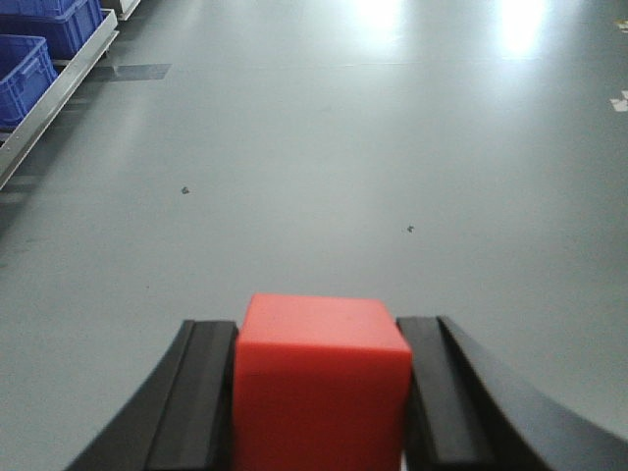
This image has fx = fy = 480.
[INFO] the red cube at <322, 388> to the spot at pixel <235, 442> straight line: 0.02 meters.
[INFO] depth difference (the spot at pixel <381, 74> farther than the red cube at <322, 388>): 1.94 meters.
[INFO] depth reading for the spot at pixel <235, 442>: 0.10 meters.
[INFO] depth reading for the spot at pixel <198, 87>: 2.13 meters.
